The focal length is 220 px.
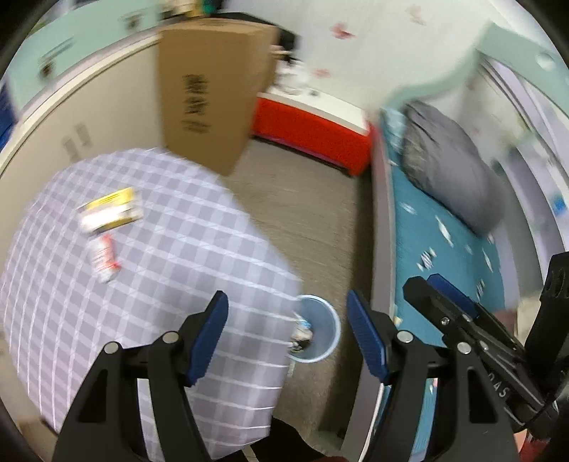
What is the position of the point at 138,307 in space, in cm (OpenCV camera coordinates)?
(-19.2, 9.1, 22.7)

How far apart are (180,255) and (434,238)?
1.032m

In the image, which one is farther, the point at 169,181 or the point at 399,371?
the point at 169,181

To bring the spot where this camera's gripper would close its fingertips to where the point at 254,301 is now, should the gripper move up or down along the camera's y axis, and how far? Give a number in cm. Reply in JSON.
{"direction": "down", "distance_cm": 4.9}

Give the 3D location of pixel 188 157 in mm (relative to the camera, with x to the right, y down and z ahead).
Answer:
(-559, -460, 1101)

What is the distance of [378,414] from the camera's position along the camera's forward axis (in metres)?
0.483

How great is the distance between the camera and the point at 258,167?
129.2 centimetres

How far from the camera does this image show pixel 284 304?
28.6 centimetres

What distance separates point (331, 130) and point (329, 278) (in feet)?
2.775

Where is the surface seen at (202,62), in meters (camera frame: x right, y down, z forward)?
(-0.329, -0.688, 0.603)

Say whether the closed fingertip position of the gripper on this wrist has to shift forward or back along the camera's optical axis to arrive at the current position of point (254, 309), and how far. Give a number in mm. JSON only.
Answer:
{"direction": "forward", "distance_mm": 140}

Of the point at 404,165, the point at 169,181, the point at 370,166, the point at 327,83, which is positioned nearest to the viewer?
the point at 169,181

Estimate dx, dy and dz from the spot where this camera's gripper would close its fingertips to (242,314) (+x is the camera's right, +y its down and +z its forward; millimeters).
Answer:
(-57, 63, 134)

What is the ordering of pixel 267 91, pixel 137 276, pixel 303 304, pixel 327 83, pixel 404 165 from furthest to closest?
1. pixel 327 83
2. pixel 267 91
3. pixel 404 165
4. pixel 303 304
5. pixel 137 276

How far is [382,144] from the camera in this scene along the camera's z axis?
115.5 cm

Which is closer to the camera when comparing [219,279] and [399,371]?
[399,371]

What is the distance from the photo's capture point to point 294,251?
3.652 ft

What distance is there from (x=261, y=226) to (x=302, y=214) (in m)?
0.253

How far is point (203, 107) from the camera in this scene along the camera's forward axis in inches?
32.00

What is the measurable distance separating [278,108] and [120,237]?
1144mm

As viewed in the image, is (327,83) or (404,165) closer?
(404,165)

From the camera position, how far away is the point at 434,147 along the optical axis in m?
0.853

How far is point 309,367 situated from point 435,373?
3.210ft

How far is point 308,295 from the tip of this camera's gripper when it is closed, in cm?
65.4

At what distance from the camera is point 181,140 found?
99.9cm

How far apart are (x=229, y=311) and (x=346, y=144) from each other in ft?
4.101

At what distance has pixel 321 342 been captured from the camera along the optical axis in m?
0.787
